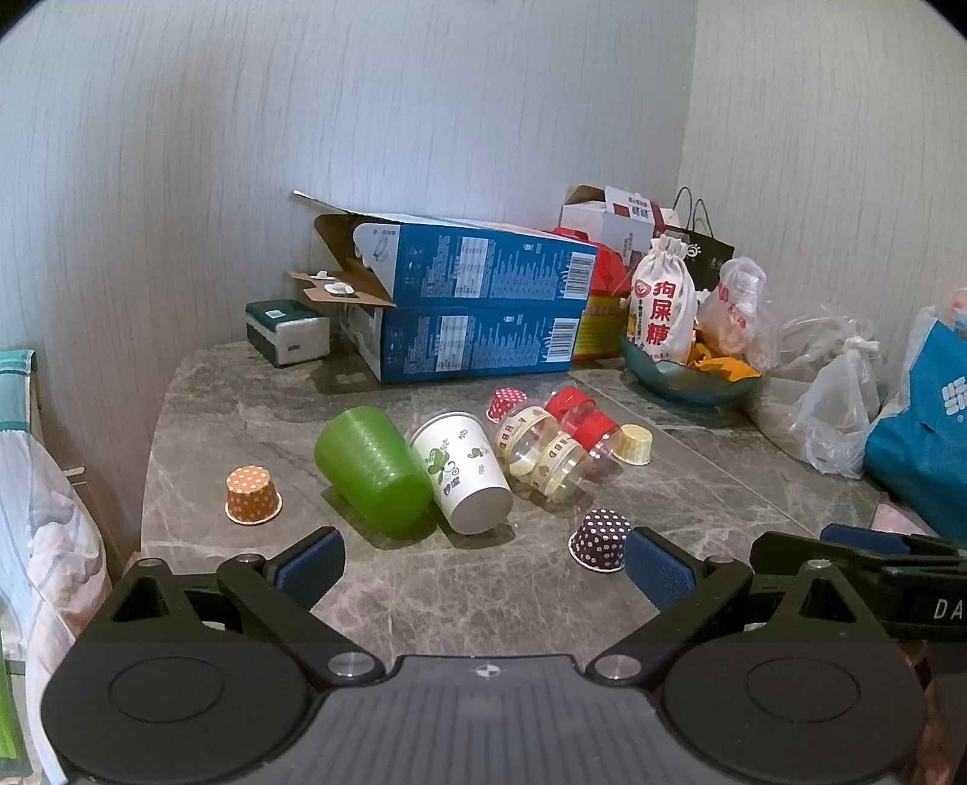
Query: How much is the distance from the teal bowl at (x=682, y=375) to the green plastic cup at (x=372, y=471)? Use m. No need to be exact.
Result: 0.45 m.
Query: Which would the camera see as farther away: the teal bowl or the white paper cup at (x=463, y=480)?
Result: The teal bowl.
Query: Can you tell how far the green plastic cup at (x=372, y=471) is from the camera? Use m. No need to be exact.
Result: 0.31 m.
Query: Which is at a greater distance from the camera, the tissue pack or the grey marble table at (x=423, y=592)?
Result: The tissue pack.
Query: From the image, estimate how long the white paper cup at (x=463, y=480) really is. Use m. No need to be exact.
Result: 0.10 m.
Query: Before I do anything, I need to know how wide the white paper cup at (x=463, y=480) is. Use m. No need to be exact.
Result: 0.05 m.
